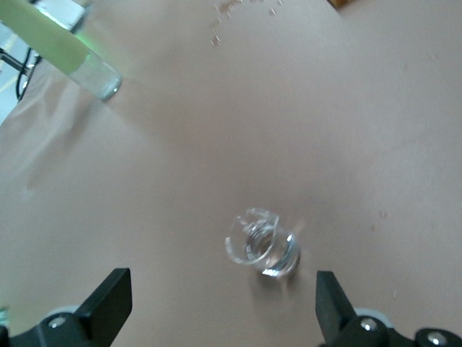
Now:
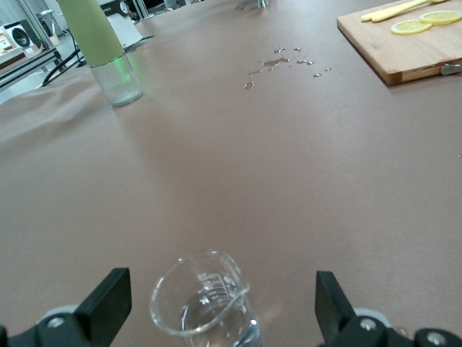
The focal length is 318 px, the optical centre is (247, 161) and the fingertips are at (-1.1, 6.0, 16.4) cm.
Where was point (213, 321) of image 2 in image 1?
[270, 247]
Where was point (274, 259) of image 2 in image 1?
[289, 193]
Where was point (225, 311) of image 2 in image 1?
[273, 237]
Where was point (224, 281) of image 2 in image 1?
[259, 223]
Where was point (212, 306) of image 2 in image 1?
[260, 237]
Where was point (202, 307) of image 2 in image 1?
[255, 241]
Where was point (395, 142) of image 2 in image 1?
[354, 69]
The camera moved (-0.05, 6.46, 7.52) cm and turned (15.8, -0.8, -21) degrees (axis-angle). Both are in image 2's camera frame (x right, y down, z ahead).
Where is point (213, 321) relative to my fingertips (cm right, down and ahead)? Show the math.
In image 1: (270, 247)
Lens distortion: small
Corrected for the turn = (270, 247) rotated by (-15.8, 0.8, 21) degrees = (224, 353)
Disparity in y = 353 - 321 = 32 px
Pixels from centre = 353 - 161 = 192 px
Depth = (focal length × move down - pixels from centre × move ahead) / disparity = (318 × 6.46 - 192 × 7.52) / 32 = (2054.28 - 1443.84) / 32 = 610.44 / 32 = 19.1 cm
Right of the camera = (x - centre x) × depth / focal length = (213 - 247) × 19.1 / 318 = -2.0 cm
Down from the camera = (y - centre y) × depth / focal length = (321 - 161) × 19.1 / 318 = 9.6 cm
Offset = (right, down, depth) - fingertips = (-2.0, 9.6, 19.1) - (-1.1, 6.0, 16.4) = (-0.9, 3.6, 2.7) cm
Would the fingertips close on that exact spot? no
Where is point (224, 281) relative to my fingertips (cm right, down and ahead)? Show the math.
In image 1: (259, 223)
Lens distortion: small
Corrected for the turn = (259, 223) rotated by (-15.8, 0.8, 21) degrees = (222, 321)
Disparity in y = 321 - 281 = 40 px
Pixels from centre = 321 - 161 = 160 px
Depth = (focal length × move down - pixels from centre × move ahead) / disparity = (318 × 6.46 - 160 × 7.52) / 40 = (2054.28 - 1203.2) / 40 = 851.08 / 40 = 21.3 cm
Right of the camera = (x - centre x) × depth / focal length = (224 - 247) × 21.3 / 318 = -1.5 cm
Down from the camera = (y - centre y) × depth / focal length = (281 - 161) × 21.3 / 318 = 8.0 cm
Offset = (right, down, depth) - fingertips = (-1.5, 8.0, 21.3) - (-1.1, 6.0, 16.4) = (-0.4, 2.0, 4.9) cm
Would the fingertips close on that exact spot? no
